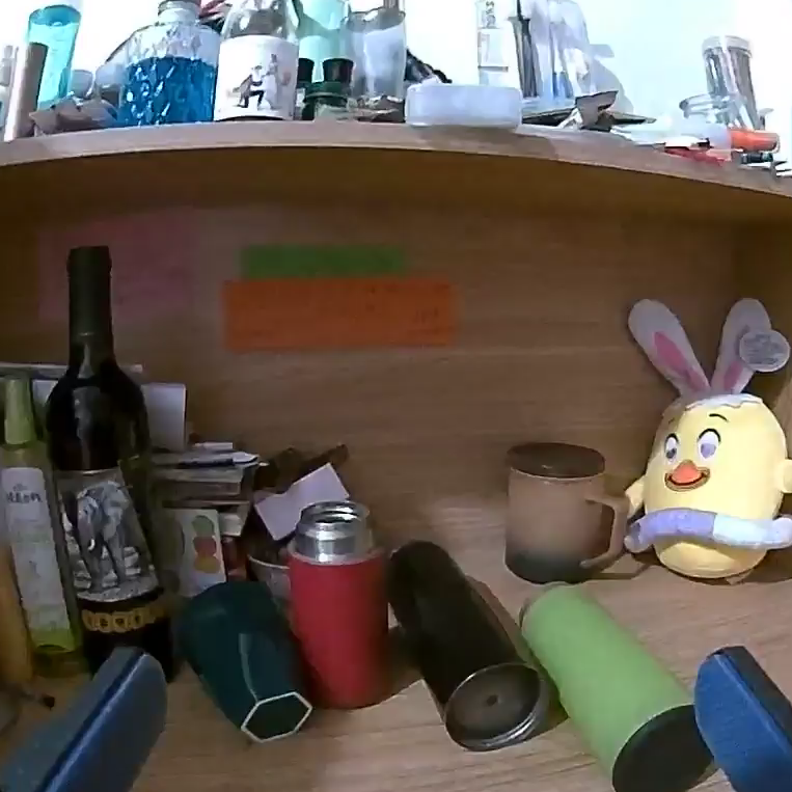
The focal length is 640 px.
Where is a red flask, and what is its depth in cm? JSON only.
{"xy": [336, 567], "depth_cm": 36.3}
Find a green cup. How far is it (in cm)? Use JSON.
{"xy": [625, 702], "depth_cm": 30.6}
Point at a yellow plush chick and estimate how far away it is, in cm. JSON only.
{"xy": [717, 478], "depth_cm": 52.4}
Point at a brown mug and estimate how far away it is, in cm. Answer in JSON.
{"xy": [555, 482], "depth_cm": 53.8}
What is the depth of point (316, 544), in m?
0.367
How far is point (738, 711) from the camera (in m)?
0.087
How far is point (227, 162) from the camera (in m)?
0.338
